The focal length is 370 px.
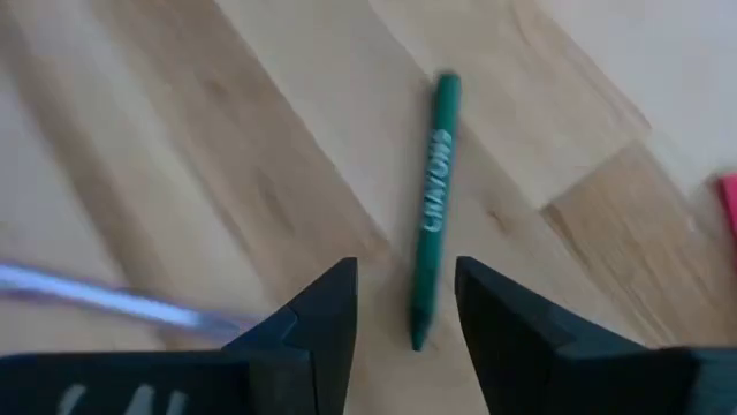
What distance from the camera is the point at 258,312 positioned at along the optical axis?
0.423 ft

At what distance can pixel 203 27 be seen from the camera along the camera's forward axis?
0.144 m

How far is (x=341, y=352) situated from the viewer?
0.079m

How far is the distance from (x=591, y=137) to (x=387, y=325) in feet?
0.296

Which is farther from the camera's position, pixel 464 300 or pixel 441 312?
pixel 441 312

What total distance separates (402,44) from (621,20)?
73 mm

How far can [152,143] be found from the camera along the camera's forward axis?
14.2cm

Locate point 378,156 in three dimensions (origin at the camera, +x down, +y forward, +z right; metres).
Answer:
(-0.018, 0.129, 0.001)

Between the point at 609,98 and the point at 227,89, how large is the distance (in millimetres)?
134

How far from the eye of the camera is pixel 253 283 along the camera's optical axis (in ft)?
0.427

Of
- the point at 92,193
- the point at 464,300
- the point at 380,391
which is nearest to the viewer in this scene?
the point at 464,300

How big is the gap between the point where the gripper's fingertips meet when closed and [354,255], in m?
0.025

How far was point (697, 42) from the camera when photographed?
119 millimetres

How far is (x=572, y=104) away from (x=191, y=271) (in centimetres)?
14.3

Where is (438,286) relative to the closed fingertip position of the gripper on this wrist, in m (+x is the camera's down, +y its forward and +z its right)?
(0.007, 0.013, 0.010)

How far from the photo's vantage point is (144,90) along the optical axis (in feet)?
0.474

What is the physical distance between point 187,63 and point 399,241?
0.106m

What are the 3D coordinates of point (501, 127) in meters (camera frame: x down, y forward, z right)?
(-0.027, 0.124, 0.042)

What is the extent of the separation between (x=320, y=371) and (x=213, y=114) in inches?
4.37

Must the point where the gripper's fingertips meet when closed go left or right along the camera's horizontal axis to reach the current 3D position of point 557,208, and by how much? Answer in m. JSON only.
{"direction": "right", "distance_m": 0.048}

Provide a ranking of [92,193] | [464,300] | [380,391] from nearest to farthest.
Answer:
[464,300], [380,391], [92,193]

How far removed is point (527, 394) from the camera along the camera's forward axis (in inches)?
2.59

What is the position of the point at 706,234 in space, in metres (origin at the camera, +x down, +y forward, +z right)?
(0.008, 0.112, 0.100)

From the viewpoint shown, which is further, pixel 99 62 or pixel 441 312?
pixel 99 62

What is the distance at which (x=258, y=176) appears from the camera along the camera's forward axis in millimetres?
134

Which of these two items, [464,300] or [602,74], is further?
[602,74]

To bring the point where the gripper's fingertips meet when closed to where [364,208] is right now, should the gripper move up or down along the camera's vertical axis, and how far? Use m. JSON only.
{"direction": "up", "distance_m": 0.018}
